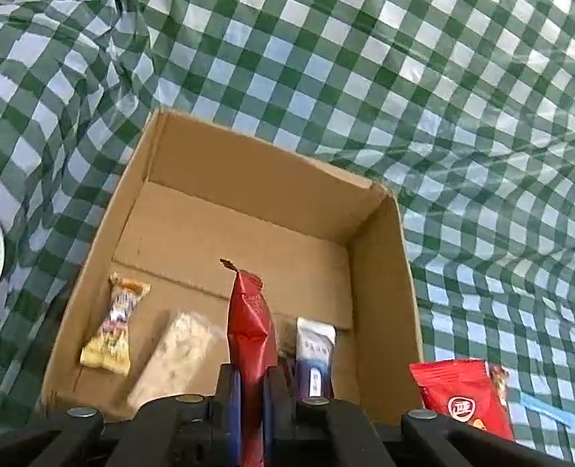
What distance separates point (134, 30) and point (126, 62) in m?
0.051

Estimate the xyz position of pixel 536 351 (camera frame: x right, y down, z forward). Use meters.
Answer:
(0.376, 0.170, 0.658)

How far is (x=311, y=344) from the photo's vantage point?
17.90 inches

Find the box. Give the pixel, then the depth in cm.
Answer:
(387,278), 49.5 cm

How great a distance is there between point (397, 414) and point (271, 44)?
1.595 feet

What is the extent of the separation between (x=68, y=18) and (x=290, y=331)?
0.439 metres

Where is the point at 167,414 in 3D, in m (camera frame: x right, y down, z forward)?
(-0.024, 0.036, 0.092)

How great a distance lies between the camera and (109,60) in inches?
21.76

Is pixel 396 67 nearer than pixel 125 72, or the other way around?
pixel 125 72

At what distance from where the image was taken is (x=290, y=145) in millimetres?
685

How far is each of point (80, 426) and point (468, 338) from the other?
2.034 feet

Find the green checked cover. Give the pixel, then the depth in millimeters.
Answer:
[466, 92], 673 millimeters

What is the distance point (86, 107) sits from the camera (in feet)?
1.716

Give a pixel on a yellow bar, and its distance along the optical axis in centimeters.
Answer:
(114, 331), 37.2 centimeters

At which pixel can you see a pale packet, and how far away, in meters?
[173,357], 0.386 meters

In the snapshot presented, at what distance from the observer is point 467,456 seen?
80mm

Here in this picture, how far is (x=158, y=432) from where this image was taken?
0.269 ft

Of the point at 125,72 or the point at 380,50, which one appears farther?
the point at 380,50

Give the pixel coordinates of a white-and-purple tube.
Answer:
(314, 357)

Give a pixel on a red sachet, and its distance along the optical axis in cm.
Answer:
[248,337], 14.1 cm

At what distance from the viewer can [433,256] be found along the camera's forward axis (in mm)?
687

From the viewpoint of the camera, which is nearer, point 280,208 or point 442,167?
point 280,208

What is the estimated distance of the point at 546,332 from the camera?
69.5 centimetres
